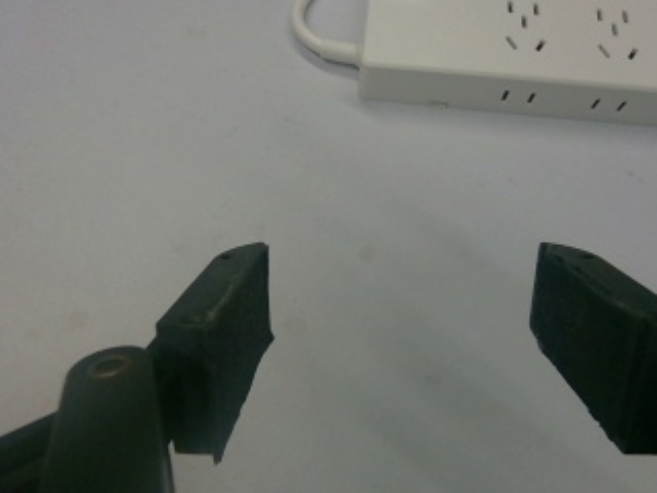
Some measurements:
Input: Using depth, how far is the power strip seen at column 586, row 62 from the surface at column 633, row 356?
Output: Somewhere around 0.182 m.
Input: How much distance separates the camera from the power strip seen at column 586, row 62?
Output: 0.198 m.
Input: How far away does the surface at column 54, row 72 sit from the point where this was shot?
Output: The depth is 0.236 m.
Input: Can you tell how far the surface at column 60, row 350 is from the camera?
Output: I'd say 0.182 m.
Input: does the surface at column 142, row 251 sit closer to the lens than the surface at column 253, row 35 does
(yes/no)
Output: yes
